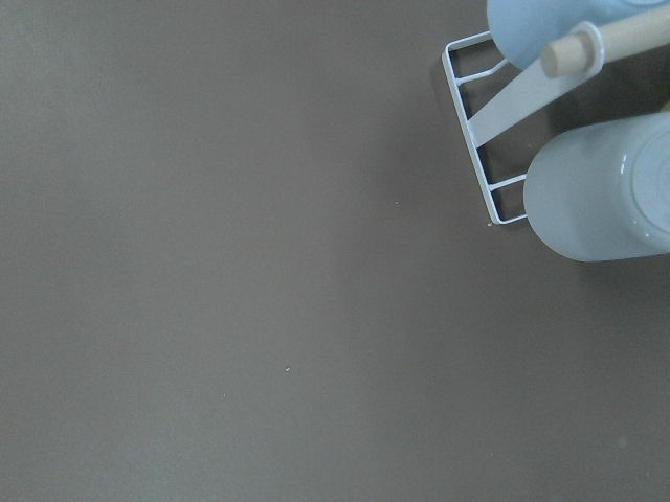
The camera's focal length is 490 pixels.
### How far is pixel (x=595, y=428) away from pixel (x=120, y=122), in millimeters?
414 millimeters

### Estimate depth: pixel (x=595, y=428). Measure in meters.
0.356 meters

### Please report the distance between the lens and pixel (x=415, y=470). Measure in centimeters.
36.0 centimeters

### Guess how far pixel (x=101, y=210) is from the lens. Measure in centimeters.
35.9 centimeters

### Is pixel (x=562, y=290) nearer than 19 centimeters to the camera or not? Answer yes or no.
no

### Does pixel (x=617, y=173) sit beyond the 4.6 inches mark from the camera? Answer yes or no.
yes

